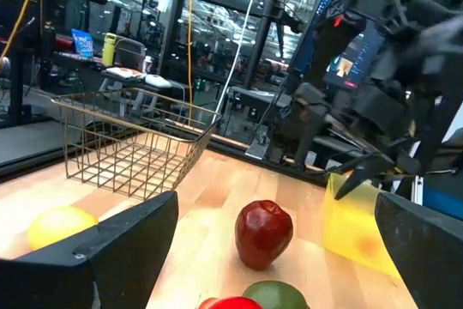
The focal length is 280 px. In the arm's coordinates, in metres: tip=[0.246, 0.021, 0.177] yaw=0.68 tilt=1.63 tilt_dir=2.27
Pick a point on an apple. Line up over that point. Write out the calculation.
Apple: pixel (263, 228)
Going straight down, the gripper lands: below the picture
Offset right in the picture ~ 0.040 m
Offset up in the picture ~ 0.199 m
Picture right, in the arm's axes = (cos(yaw), sin(yaw)) = (cos(0.68), sin(0.68)) = (0.778, 0.629)
Picture up, in the arm's axes = (-sin(yaw), cos(yaw)) = (-0.629, 0.778)
Move = offset right * picture right + offset up * picture up = 0.040 * (0.778, 0.629) + 0.199 * (-0.629, 0.778) = (-0.094, 0.180) m
Target = tip + move = (0.246, 0.021) + (-0.094, 0.180) = (0.152, 0.201) m
Distance to move = sqrt((-0.094)**2 + 0.180**2) = 0.203 m
Lined up before moving (within 0.02 m)? 0.203 >= 0.02, so no
